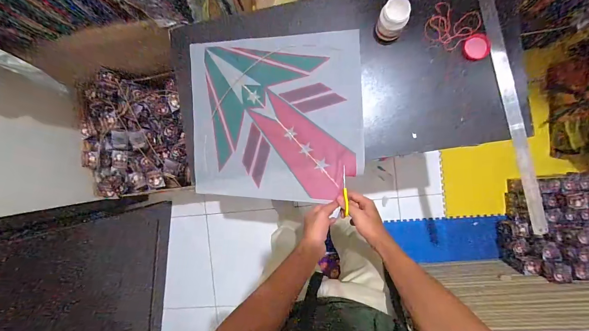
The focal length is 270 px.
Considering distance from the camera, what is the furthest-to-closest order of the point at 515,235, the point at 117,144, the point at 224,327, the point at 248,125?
1. the point at 515,235
2. the point at 117,144
3. the point at 248,125
4. the point at 224,327

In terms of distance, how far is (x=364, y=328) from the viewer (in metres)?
0.40

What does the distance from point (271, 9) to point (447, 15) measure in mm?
507

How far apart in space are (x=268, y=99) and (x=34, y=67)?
2.251ft

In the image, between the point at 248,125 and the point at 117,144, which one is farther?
the point at 117,144

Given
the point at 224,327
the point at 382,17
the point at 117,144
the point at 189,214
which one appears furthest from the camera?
the point at 189,214

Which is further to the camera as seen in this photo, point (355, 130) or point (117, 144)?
point (117, 144)

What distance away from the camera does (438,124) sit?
611mm

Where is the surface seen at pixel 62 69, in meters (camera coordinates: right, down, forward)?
(-0.705, -0.291, 0.816)

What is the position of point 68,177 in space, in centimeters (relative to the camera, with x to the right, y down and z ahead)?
(-114.1, 6.0, 135.2)

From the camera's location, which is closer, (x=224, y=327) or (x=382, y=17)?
(x=224, y=327)

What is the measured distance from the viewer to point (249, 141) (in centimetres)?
66.0

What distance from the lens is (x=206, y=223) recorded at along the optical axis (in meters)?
1.44

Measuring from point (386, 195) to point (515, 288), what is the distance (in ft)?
1.94

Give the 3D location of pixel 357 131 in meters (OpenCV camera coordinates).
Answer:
(0.145, -0.079, 0.620)

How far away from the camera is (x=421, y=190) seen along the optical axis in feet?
4.28

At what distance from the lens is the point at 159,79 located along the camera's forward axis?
37.21 inches

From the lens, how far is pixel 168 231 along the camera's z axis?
148.0 centimetres

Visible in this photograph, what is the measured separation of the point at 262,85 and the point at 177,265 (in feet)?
4.14

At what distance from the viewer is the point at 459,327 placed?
35.6cm

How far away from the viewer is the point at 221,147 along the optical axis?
66.9 cm

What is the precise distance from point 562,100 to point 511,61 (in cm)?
90.1

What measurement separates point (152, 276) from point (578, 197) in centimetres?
196.2
